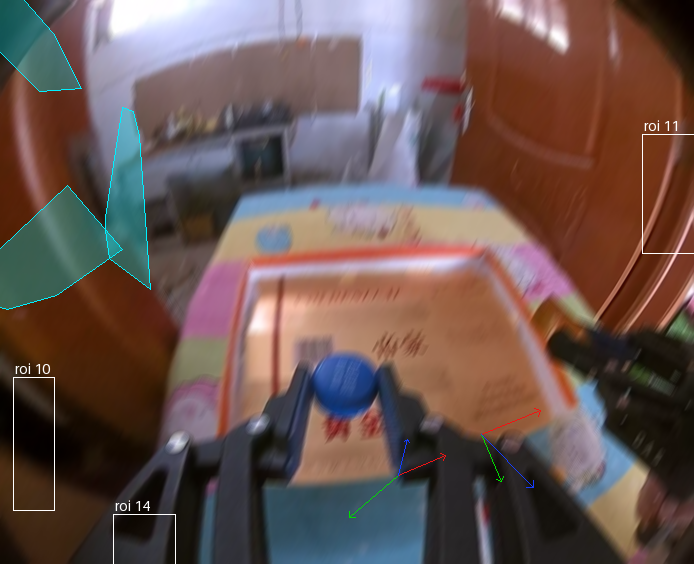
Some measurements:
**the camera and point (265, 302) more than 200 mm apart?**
yes

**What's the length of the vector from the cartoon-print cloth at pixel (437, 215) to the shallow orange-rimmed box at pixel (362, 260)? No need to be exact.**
roughly 221 mm

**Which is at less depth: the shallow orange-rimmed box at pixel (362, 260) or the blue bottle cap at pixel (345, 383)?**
the blue bottle cap

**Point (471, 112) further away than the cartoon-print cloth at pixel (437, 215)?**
yes

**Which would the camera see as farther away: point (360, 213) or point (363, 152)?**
point (363, 152)

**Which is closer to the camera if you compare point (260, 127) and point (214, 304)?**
point (214, 304)

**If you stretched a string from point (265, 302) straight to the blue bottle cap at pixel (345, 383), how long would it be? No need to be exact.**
roughly 192 mm

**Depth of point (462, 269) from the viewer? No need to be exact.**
roughly 326 mm

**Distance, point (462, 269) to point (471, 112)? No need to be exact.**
roughly 860 mm

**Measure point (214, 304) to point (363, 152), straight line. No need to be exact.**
roughly 1974 mm

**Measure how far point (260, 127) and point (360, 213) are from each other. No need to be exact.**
roughly 1295 mm

